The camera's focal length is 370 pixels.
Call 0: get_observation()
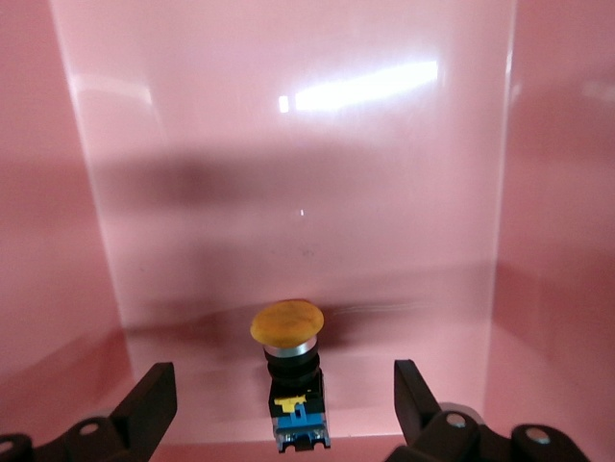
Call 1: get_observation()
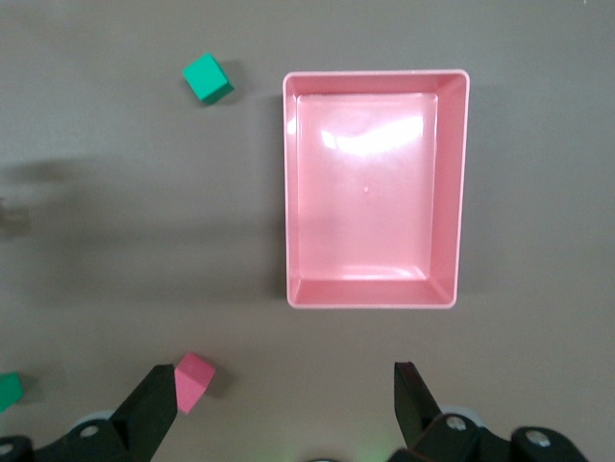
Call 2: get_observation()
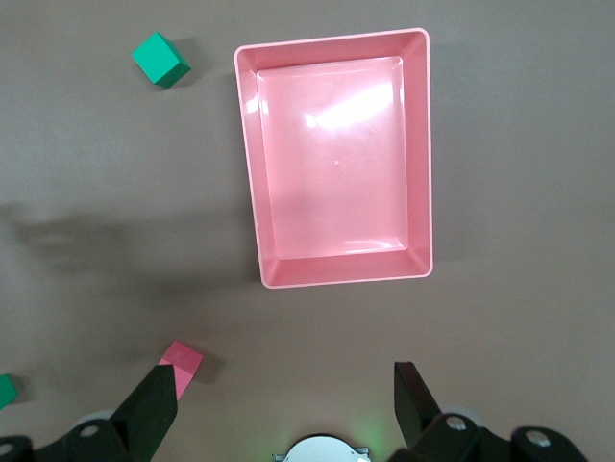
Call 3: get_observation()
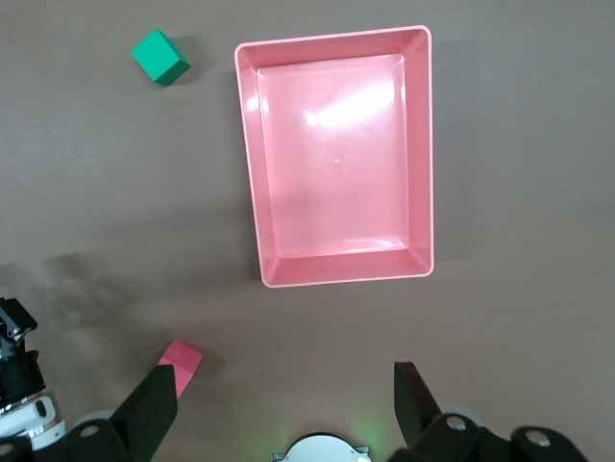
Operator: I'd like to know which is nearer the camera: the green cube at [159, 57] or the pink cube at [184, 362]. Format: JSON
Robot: {"estimate": "green cube"}
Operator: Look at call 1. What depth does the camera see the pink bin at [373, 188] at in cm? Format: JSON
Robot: {"estimate_cm": 59.6}
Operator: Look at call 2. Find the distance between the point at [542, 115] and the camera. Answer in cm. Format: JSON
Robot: {"estimate_cm": 55.3}
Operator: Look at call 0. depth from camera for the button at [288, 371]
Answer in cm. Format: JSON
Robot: {"estimate_cm": 19.2}
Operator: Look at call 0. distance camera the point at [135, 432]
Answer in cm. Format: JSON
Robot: {"estimate_cm": 11.5}
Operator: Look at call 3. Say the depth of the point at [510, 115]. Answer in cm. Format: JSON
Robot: {"estimate_cm": 55.2}
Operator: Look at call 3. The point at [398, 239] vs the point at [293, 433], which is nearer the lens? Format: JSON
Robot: {"estimate": "point at [398, 239]"}
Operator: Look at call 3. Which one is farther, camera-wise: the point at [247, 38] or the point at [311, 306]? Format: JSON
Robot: {"estimate": "point at [311, 306]"}
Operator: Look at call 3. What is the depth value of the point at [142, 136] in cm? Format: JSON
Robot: {"estimate_cm": 57.6}
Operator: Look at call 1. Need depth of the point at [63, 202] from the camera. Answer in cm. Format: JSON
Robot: {"estimate_cm": 62.2}
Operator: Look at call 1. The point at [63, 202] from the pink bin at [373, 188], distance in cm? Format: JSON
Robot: {"estimate_cm": 51.9}
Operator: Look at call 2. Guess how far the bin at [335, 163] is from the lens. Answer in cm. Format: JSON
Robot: {"estimate_cm": 58.1}
